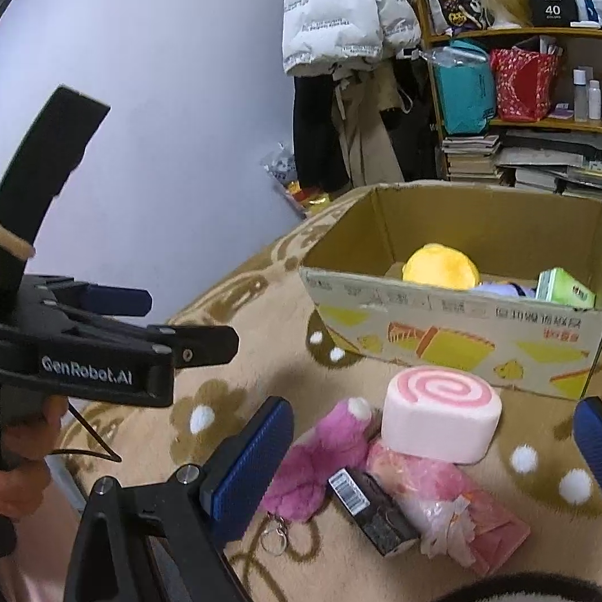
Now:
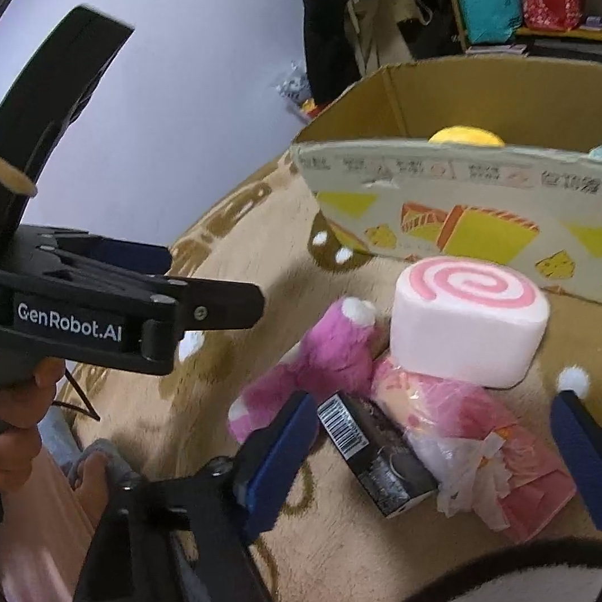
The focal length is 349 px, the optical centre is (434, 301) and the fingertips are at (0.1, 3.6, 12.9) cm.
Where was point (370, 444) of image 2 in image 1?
[371, 504]
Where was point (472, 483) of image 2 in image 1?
[446, 533]
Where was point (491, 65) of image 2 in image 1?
[464, 194]
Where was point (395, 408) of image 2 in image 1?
[386, 479]
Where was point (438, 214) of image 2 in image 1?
[418, 332]
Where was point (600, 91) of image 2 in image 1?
[553, 216]
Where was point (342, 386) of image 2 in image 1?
[347, 463]
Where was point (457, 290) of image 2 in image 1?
[433, 393]
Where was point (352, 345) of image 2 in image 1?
[355, 433]
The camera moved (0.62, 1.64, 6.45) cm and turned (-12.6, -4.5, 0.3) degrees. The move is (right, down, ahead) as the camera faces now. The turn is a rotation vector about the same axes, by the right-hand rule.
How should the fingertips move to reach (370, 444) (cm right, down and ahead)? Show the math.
In image 1: (371, 504)
Lens distortion: too large to triangulate
Depth by eye ≈ 14.6 cm
Right of the camera ≈ -2.9 cm
Down from the camera ≈ 6.4 cm
Offset = (right, down, depth) - fingertips = (-2.9, 6.4, 14.6) - (0.1, 3.6, 12.9) = (-3.0, 2.8, 1.7) cm
Between the fingers? no
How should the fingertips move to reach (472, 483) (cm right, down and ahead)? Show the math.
In image 1: (446, 533)
Lens distortion: too large to triangulate
Depth by eye ≈ 14.9 cm
Right of the camera ≈ 1.8 cm
Down from the camera ≈ 8.7 cm
Offset = (right, down, depth) - fingertips = (1.8, 8.7, 14.9) - (0.1, 3.6, 12.9) = (1.7, 5.1, 2.0) cm
Between the fingers? no
